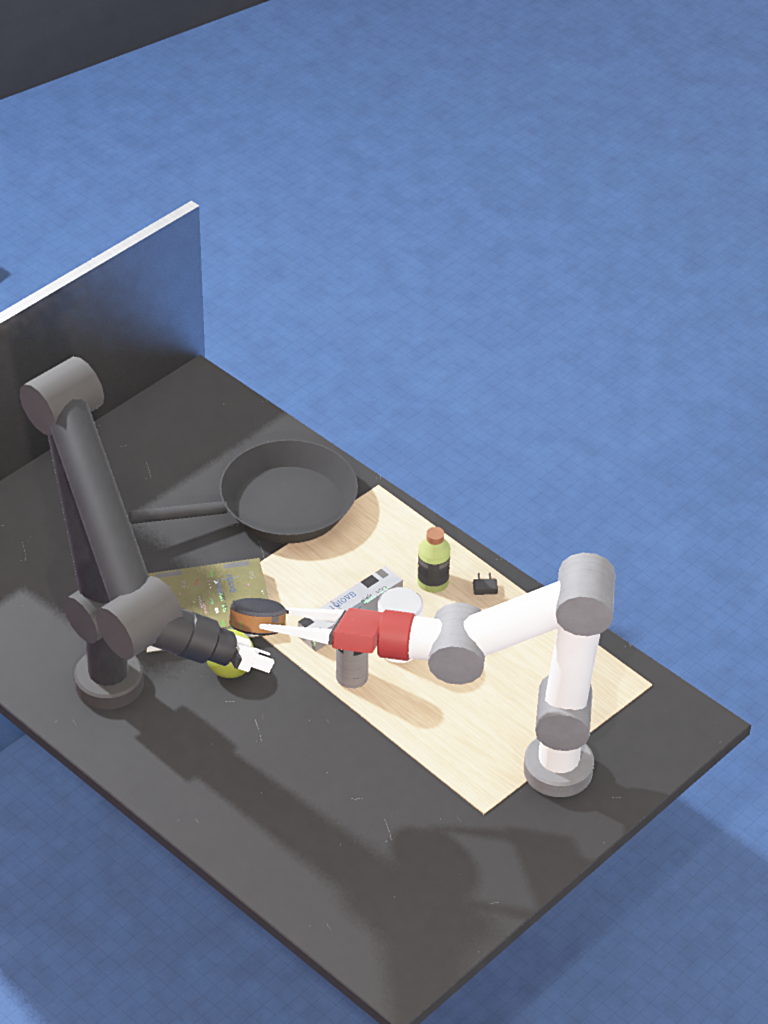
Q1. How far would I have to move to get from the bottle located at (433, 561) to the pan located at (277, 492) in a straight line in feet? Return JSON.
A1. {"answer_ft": 1.2}

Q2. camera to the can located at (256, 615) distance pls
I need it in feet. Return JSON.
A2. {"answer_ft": 12.5}

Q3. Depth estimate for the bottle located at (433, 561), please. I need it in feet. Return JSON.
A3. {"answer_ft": 13.9}

